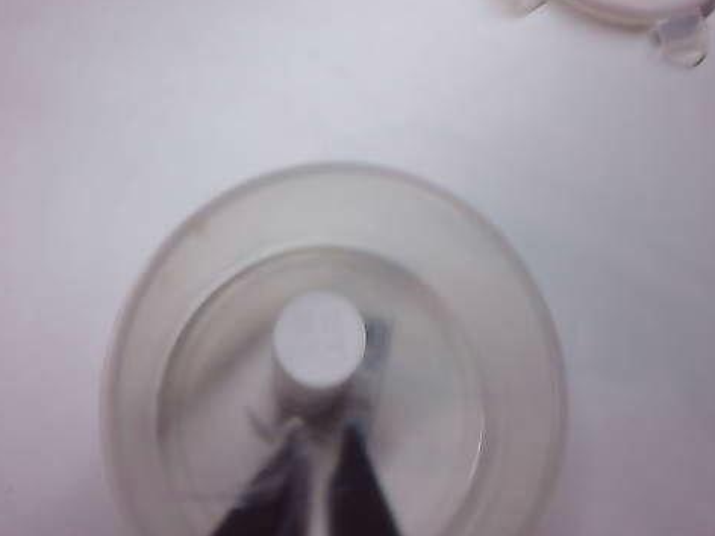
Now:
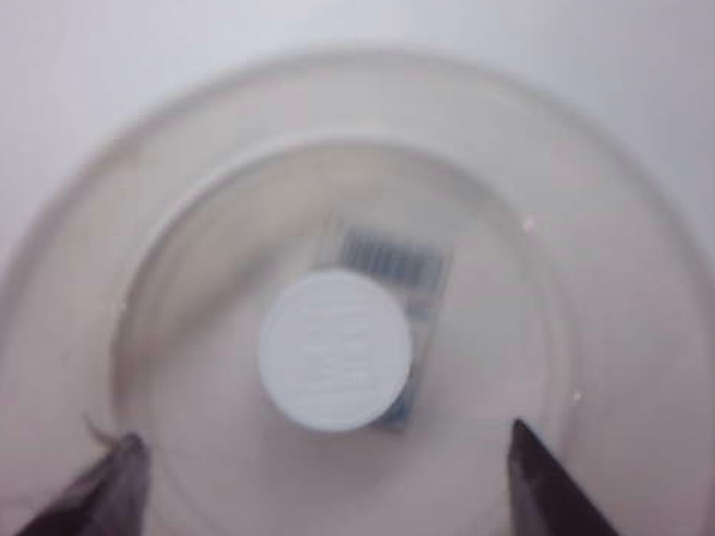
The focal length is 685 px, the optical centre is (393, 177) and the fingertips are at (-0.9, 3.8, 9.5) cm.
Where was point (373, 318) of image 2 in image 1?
[343, 320]
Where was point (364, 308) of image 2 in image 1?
[337, 313]
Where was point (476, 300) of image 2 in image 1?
[412, 357]
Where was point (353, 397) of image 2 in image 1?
[331, 365]
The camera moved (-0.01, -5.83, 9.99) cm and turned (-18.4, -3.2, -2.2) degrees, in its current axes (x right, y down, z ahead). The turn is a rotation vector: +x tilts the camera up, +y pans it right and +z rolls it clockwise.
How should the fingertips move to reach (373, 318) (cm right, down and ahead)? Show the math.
Match in image 1: (343, 320)
Lens distortion: small
Corrected for the turn = (343, 320) rotated by (18.4, 3.2, 2.2) degrees = (381, 96)
Shift in y = 96 - 318 = -222 px
Pixels from centre = 96 - 177 = -81 px
Depth = (focal length * move down - pixels from centre * move ahead) / shift = (685 * (-5.83) - (-81) * 9.99) / (-222) = (-3993.55 - (-809.19)) / (-222) = -3184.36 / (-222) = 14.3 cm
Right of the camera = (x - centre x) * depth / focal length = (373 - 393) * 14.3 / 685 = -0.4 cm
Down from the camera = (y - centre y) * depth / focal length = (318 - 177) * 14.3 / 685 = 2.9 cm
From the fingertips = (right, down, depth) - fingertips = (-0.4, 2.9, 14.3) - (-0.9, 3.8, 9.5) = (0.5, -0.9, 4.8) cm
Is that point where the fingertips would close? no
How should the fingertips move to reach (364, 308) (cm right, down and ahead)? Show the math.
Match in image 1: (337, 313)
Lens distortion: small
Corrected for the turn = (337, 313) rotated by (18.4, 3.2, 2.2) degrees = (375, 89)
Shift in y = 89 - 308 = -219 px
Pixels from centre = 89 - 177 = -88 px
Depth = (focal length * move down - pixels from centre * move ahead) / shift = (685 * (-5.83) - (-88) * 9.99) / (-219) = (-3993.55 - (-879.12)) / (-219) = -3114.43 / (-219) = 14.2 cm
Right of the camera = (x - centre x) * depth / focal length = (364 - 393) * 14.2 / 685 = -0.6 cm
Down from the camera = (y - centre y) * depth / focal length = (308 - 177) * 14.2 / 685 = 2.7 cm
From the fingertips = (right, down, depth) - fingertips = (-0.6, 2.7, 14.2) - (-0.9, 3.8, 9.5) = (0.3, -1.1, 4.7) cm
Is that point where the fingertips would close? no
